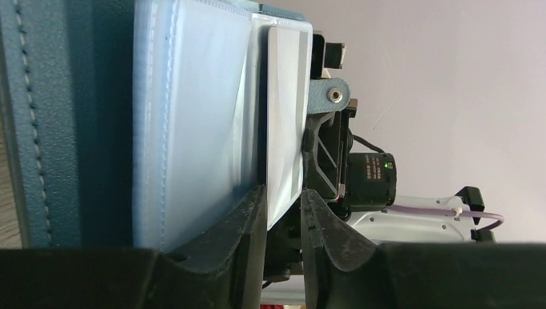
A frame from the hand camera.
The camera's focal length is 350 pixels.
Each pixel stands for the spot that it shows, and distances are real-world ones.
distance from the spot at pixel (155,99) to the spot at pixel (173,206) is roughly 29 mm
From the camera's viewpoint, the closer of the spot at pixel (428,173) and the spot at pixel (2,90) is the spot at pixel (2,90).
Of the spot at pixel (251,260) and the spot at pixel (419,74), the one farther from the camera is the spot at pixel (419,74).
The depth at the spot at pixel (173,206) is 93 mm.
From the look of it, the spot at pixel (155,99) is 80 mm from the camera.
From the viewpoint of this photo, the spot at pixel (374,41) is 767 mm away.
